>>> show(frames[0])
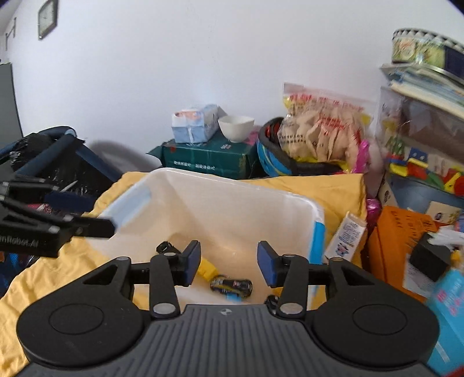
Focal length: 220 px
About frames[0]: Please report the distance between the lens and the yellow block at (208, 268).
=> 32.7 cm
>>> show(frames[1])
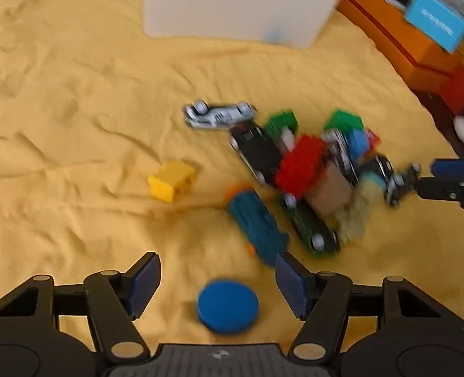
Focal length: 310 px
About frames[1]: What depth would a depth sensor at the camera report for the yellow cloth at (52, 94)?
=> 25.0 cm
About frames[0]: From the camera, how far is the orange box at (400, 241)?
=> 26.3 cm
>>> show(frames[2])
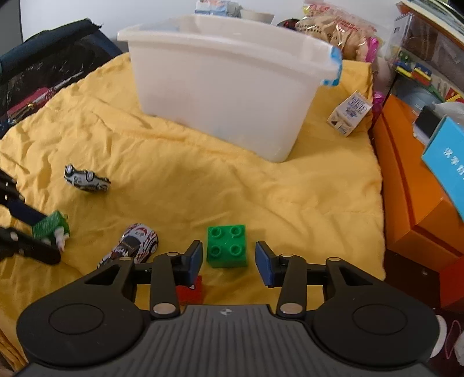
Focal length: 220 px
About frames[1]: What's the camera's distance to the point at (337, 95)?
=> 35.0 cm
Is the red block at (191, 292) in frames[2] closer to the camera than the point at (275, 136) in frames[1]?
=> yes
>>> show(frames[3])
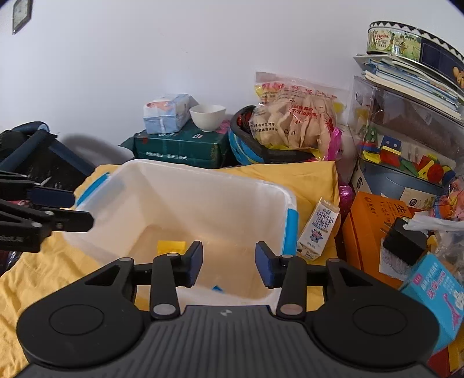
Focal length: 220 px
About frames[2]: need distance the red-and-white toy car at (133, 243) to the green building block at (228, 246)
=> 7.9 cm
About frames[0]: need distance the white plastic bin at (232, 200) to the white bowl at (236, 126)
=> 30.0 cm
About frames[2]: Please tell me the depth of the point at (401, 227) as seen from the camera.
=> 19.7 cm
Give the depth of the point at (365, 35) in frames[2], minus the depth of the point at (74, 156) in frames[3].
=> -31.3 cm
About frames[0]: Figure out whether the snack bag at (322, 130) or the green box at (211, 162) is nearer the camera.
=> the snack bag
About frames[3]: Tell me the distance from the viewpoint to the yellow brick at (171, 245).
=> 34.3 cm
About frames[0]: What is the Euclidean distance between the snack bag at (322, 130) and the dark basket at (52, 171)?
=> 76.6 cm
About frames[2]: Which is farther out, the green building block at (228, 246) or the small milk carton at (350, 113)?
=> the small milk carton
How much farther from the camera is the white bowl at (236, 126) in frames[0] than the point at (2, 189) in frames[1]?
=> 37.1 cm
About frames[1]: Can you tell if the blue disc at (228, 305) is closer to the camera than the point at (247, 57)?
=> yes
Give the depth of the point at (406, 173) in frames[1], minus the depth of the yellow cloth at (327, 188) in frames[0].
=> -12.6 cm
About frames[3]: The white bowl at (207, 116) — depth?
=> 54.8 cm
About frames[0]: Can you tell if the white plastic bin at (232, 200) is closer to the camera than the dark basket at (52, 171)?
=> yes
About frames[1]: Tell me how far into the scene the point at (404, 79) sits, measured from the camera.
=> 44.0 cm
